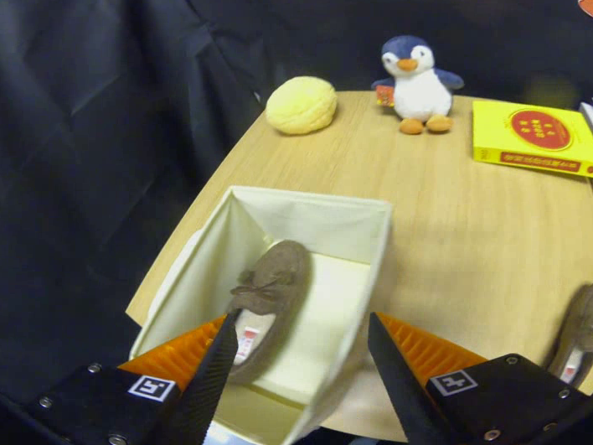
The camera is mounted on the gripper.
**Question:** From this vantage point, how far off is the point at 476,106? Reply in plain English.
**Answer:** About 43.5 centimetres.

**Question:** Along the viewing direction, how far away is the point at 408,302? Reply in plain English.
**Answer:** 33.8 centimetres.

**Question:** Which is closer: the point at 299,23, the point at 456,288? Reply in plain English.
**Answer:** The point at 456,288 is closest.

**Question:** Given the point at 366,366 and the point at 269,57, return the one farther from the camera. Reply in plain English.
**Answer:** The point at 269,57 is further away.

